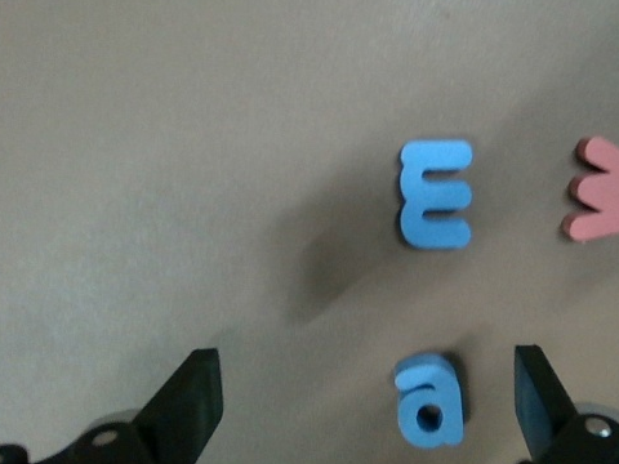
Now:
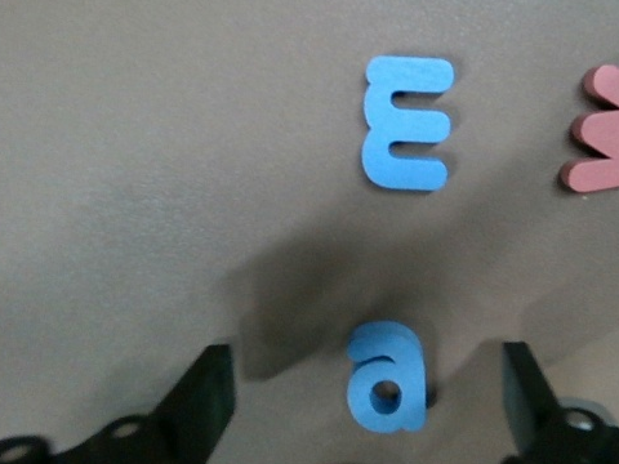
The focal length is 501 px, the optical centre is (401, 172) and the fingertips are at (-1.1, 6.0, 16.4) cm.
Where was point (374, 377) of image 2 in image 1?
[419, 402]
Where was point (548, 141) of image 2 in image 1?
[551, 199]
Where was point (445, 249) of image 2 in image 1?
[471, 291]
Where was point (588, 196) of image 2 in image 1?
[586, 242]
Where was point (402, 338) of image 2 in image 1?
[440, 367]
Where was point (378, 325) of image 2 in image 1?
[419, 358]
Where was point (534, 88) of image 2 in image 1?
[537, 156]
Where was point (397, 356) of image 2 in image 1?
[437, 383]
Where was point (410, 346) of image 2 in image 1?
[447, 373]
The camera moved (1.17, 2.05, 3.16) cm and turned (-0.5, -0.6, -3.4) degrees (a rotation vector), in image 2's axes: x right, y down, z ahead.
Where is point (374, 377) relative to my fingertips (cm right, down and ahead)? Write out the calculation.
In image 1: (419, 402)
Lens distortion: small
With the camera's turn undone = (419, 402) rotated by (0.5, 0.6, 3.4) degrees = (411, 398)
Disparity in x = 411 - 374 = 37 px
Pixels from centre = 411 - 401 = 10 px
Depth = (focal length × move right - pixels from centre × move ahead) / disparity = (501 × 1.17 - 10 × 3.16) / 37 = (586.17 - 31.6) / 37 = 554.57 / 37 = 15.0 cm
Right of the camera = (x - centre x) × depth / focal length = (374 - 401) × 15.0 / 501 = -0.8 cm
Down from the camera = (y - centre y) × depth / focal length = (377 - 172) × 15.0 / 501 = 6.1 cm
Offset = (right, down, depth) - fingertips = (-0.8, 6.1, 15.0) - (-1.1, 6.0, 16.4) = (0.3, 0.1, -1.4) cm
Between the fingers? yes
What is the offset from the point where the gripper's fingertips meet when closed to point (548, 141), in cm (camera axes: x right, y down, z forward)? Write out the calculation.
In image 1: (551, 199)
Lens distortion: small
With the camera's turn undone = (551, 199) rotated by (0.5, 0.6, 3.4) degrees = (555, 204)
Disparity in y = 204 - 141 = 63 px
Pixels from centre = 204 - 172 = 32 px
Depth = (focal length × move down - pixels from centre × move ahead) / disparity = (501 × 2.05 - 32 × 3.16) / 63 = (1027.05 - 101.12) / 63 = 925.93 / 63 = 14.7 cm
Right of the camera = (x - centre x) × depth / focal length = (548 - 401) × 14.7 / 501 = 4.3 cm
Down from the camera = (y - centre y) × depth / focal length = (141 - 172) × 14.7 / 501 = -0.9 cm
Offset = (right, down, depth) - fingertips = (4.3, -0.9, 14.7) - (-1.1, 6.0, 16.4) = (5.4, -6.9, -1.7) cm
Between the fingers? no
